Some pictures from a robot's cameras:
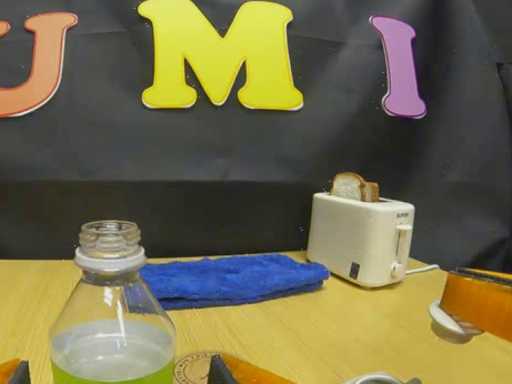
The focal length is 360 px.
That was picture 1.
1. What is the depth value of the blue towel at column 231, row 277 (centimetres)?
50.4cm
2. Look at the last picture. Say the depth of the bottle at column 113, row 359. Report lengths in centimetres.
11.0cm
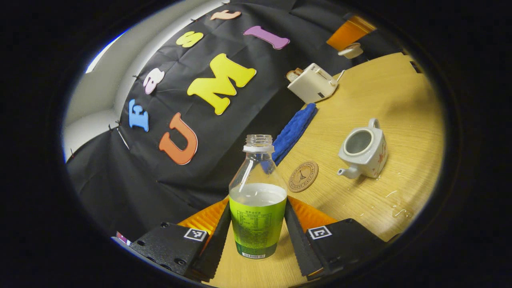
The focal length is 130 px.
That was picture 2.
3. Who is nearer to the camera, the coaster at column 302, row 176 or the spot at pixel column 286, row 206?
the spot at pixel column 286, row 206
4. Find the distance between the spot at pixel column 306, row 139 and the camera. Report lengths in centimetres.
37.1cm
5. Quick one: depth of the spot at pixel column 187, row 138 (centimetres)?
63.7cm
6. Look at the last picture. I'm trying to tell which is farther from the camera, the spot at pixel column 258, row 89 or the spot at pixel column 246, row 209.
the spot at pixel column 258, row 89
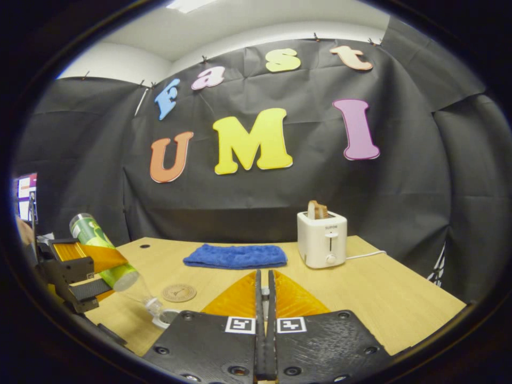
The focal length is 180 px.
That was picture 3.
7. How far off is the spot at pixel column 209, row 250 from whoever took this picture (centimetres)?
58.0cm
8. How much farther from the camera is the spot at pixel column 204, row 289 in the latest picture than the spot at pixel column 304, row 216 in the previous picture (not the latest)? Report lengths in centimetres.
25.9cm
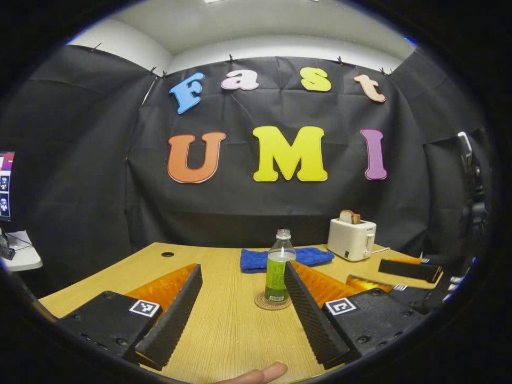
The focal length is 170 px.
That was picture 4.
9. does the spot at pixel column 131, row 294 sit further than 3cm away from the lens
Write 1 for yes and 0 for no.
1
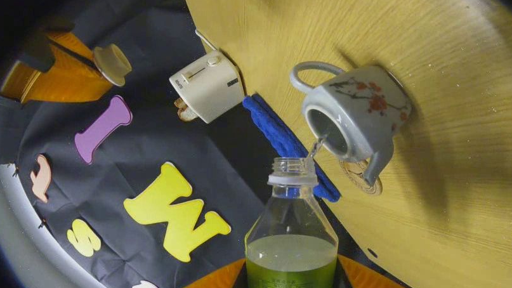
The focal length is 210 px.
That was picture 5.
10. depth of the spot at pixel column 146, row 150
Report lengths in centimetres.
63.0cm
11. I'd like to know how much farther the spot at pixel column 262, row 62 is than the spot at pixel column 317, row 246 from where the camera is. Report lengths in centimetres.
21.0cm
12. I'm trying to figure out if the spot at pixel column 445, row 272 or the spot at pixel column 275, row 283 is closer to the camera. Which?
the spot at pixel column 275, row 283
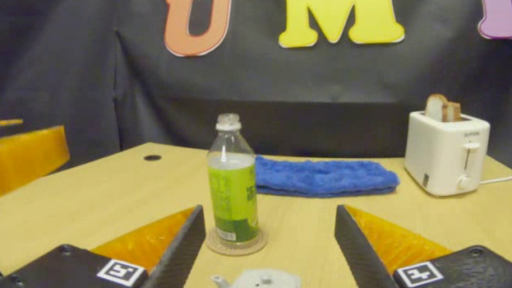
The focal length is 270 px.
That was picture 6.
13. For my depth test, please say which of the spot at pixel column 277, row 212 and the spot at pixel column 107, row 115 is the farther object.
the spot at pixel column 107, row 115
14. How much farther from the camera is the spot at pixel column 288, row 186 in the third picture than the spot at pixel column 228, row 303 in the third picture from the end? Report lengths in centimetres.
35.8cm
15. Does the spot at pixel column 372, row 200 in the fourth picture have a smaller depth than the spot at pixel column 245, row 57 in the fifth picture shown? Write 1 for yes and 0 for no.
0
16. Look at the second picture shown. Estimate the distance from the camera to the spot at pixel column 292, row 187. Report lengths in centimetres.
25.7cm
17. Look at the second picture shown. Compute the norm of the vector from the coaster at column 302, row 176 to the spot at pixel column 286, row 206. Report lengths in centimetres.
15.3cm
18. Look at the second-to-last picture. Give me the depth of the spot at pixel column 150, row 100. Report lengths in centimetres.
64.4cm
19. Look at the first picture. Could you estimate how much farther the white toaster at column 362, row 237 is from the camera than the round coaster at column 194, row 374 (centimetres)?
29.7cm
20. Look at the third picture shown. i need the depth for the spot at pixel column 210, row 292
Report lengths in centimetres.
33.8cm
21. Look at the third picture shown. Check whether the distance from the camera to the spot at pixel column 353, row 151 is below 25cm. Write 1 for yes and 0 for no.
0
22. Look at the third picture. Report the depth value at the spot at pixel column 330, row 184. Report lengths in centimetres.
58.8cm
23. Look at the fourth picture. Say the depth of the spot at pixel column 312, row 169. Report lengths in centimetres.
69.9cm
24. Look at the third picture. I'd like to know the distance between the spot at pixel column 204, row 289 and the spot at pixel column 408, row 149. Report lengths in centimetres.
85.8cm
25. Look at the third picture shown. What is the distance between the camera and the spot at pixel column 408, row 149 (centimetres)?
44.4cm
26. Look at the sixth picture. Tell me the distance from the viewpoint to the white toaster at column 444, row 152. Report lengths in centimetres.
37.5cm
